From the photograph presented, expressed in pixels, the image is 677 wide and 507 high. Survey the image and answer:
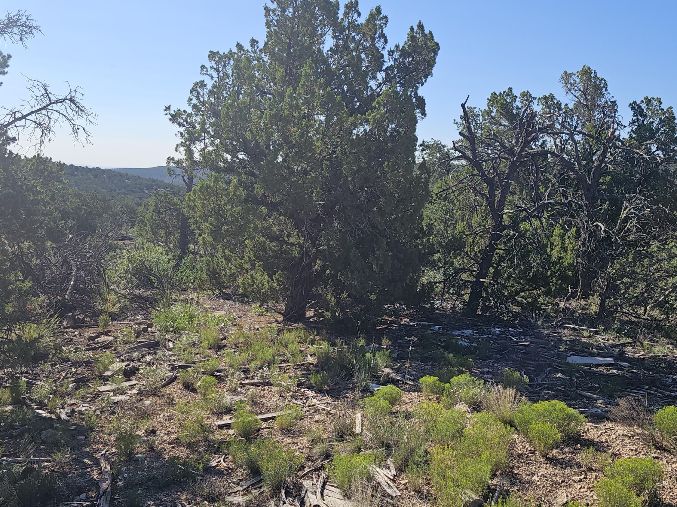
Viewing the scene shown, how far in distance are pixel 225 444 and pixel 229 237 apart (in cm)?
544

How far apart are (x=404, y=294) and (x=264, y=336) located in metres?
3.22

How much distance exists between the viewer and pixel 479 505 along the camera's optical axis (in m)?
3.82

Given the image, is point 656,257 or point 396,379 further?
point 656,257

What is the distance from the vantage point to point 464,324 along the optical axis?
10.8 meters

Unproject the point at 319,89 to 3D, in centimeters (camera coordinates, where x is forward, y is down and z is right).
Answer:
(917, -350, -39)

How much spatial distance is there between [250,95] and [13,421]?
750 centimetres

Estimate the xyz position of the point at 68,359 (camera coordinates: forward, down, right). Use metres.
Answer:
(8.34, 2.01, -5.10)

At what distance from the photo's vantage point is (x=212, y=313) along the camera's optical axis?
11.5 m

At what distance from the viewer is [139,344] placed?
9245 millimetres

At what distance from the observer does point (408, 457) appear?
473cm

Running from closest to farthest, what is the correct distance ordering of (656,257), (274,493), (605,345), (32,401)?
1. (274,493)
2. (32,401)
3. (605,345)
4. (656,257)

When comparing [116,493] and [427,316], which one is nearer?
[116,493]

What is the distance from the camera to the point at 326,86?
10.1 meters

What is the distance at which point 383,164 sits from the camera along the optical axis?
30.1 feet

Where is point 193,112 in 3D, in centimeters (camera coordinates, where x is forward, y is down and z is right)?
(1493, -484, -495)

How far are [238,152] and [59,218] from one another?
526 cm

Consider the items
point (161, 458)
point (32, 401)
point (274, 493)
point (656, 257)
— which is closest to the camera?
point (274, 493)

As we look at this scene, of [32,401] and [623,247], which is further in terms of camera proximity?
[623,247]

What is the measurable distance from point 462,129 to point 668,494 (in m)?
10.4

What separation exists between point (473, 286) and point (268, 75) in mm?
7496

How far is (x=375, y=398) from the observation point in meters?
5.91

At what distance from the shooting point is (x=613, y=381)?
6.92 metres
